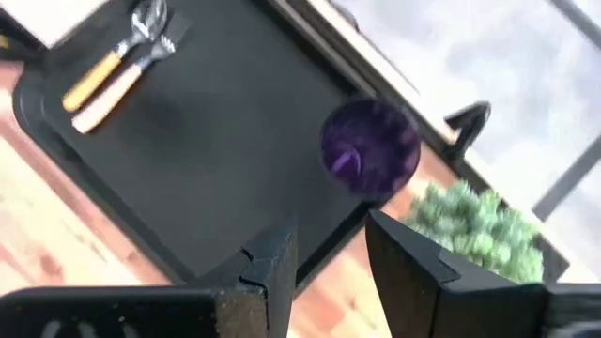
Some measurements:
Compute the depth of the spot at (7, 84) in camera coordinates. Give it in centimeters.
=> The camera is 40.9 cm from the spot at (7, 84).
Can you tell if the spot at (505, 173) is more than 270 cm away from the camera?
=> Nope
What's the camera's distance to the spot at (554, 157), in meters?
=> That's 1.314 m.
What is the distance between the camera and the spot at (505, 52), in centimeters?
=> Somewhere near 135.1 cm.
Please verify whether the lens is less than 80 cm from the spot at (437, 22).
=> Nope
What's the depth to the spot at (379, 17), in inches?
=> Roughly 52.6 in from the viewpoint.
